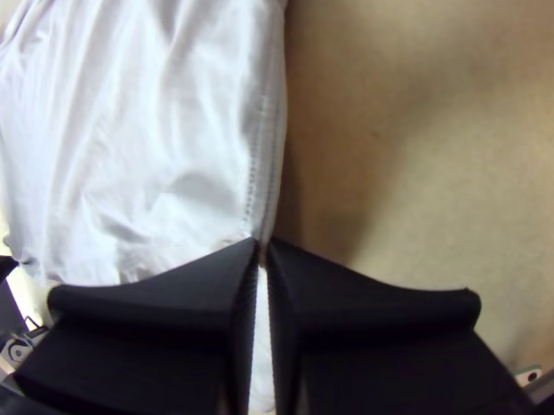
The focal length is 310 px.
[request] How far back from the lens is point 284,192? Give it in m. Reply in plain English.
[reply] Roughly 0.171 m.
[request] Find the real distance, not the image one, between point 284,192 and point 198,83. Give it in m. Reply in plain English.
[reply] Roughly 0.079 m.
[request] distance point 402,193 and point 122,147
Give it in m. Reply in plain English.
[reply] Estimated: 0.199 m.
